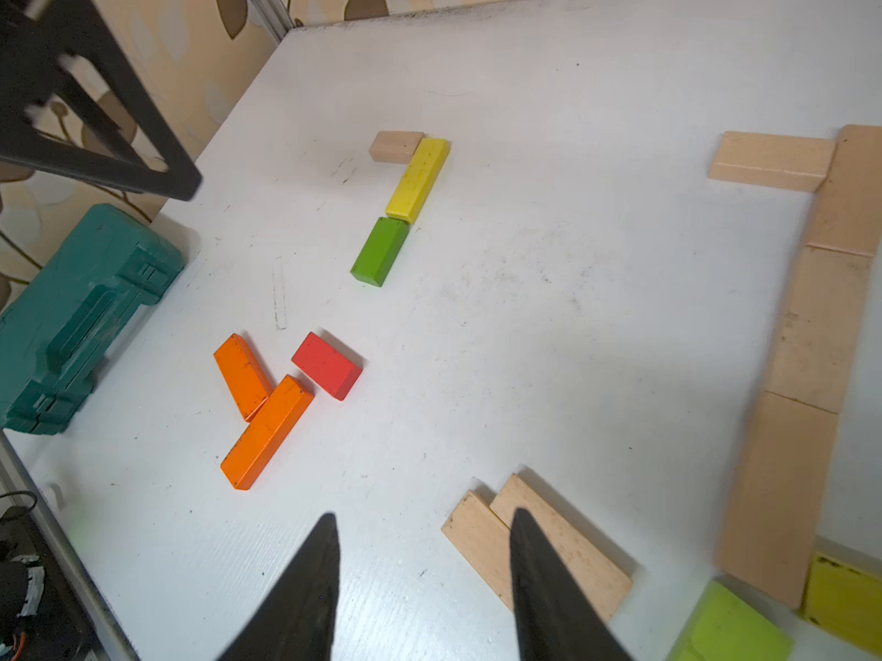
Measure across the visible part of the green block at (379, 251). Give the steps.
Actual span ≈ 6.5 cm
Edges: (364, 282), (396, 219)
Span in pixels = √((396 - 364)² + (282 - 219)²) = 71 px
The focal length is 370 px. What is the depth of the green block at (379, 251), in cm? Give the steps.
Distance = focal length · actual span / span in pixels = 370 · 6.5 / 71 = 33.9 cm
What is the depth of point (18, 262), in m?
0.492
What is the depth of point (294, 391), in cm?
31.2
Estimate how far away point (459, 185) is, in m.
0.356
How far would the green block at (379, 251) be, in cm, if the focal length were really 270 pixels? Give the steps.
Distance = focal length · actual span / span in pixels = 270 · 6.5 / 71 = 24.7 cm
